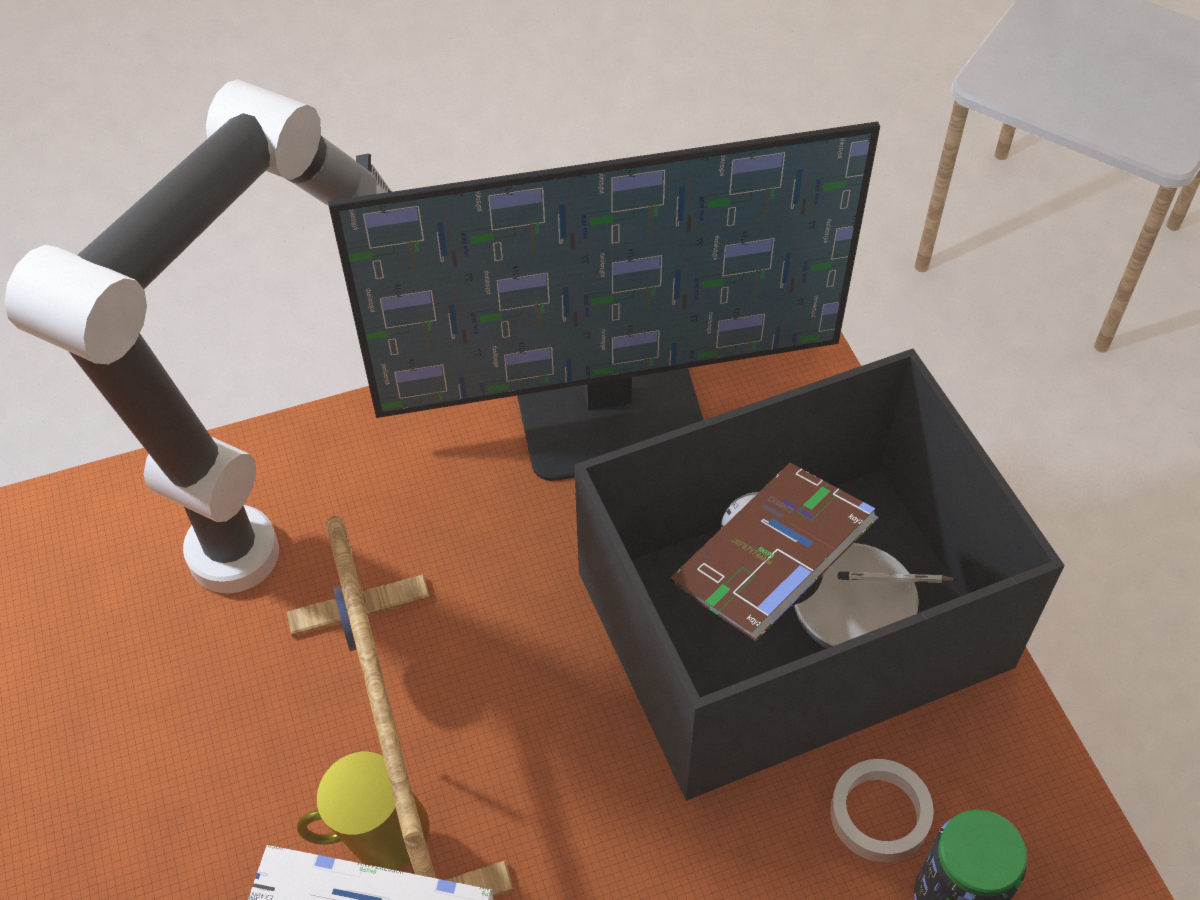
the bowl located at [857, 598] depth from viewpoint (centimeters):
167
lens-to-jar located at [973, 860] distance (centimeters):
136
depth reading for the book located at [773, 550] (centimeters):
148
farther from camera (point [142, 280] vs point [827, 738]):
point [827, 738]
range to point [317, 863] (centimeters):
119
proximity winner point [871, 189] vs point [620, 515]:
point [620, 515]
